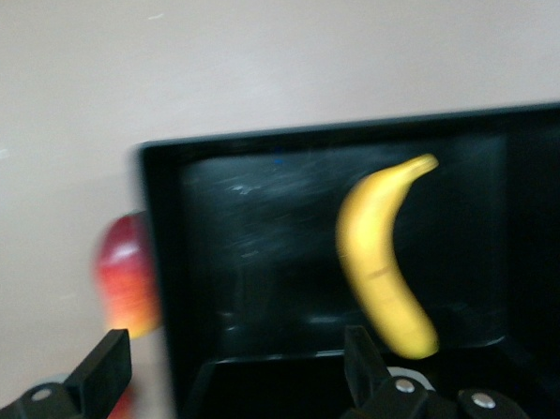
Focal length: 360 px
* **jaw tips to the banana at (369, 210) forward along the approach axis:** 157 millimeters
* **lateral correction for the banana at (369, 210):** right
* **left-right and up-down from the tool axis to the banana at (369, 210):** right: 103 millimeters, up: 38 millimeters
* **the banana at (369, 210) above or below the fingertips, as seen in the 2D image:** above
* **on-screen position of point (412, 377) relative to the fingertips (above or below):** below
